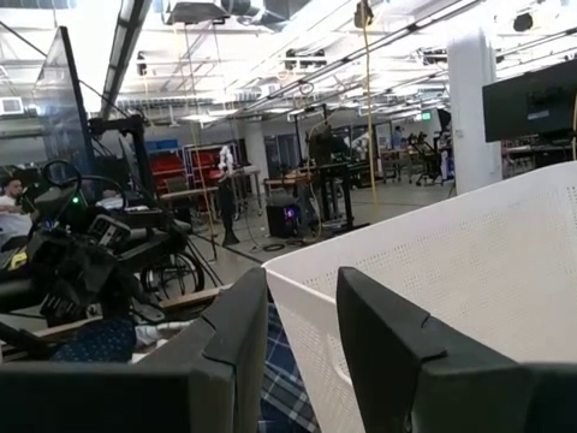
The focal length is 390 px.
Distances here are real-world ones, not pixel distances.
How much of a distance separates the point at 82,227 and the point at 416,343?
65.7 cm

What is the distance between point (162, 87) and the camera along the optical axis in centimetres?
524.2

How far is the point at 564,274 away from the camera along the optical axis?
42.4 cm

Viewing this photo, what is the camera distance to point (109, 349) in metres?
0.576

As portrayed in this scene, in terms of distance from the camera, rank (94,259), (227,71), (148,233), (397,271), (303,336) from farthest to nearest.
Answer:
(227,71) > (148,233) > (94,259) > (397,271) > (303,336)

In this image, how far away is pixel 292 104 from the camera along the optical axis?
588.2 centimetres

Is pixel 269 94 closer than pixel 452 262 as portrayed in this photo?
No

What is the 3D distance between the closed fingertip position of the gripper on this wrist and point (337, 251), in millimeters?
226

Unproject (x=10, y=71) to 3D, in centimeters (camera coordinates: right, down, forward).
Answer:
(-355.9, -185.5, 468.1)

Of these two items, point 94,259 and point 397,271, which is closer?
point 397,271

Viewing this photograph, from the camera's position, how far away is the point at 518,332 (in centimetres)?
39.9

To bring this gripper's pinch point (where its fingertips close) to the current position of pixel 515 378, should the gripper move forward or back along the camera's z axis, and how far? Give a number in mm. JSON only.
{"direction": "back", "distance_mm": 69}

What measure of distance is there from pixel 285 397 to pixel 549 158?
3281mm

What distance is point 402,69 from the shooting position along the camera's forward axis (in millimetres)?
5783

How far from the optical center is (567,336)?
0.420m

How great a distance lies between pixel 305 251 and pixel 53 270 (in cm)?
46.0

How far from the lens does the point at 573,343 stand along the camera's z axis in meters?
0.422

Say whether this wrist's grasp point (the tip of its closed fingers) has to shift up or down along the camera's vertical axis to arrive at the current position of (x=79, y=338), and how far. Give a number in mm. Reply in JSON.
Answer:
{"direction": "down", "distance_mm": 170}

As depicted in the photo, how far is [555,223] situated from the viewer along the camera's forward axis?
0.426 meters

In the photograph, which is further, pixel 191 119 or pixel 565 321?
pixel 191 119

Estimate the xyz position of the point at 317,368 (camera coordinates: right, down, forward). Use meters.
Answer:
(0.019, 0.100, 0.255)

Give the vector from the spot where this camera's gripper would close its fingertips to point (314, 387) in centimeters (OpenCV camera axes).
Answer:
(1.5, 10.6, 17.3)

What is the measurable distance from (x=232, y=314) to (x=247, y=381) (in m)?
0.012

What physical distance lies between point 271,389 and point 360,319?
291 millimetres

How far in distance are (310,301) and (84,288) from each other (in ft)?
1.515

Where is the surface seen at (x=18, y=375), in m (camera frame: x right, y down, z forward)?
(-0.025, 0.015, 0.033)

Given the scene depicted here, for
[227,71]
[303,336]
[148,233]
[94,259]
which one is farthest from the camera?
[227,71]
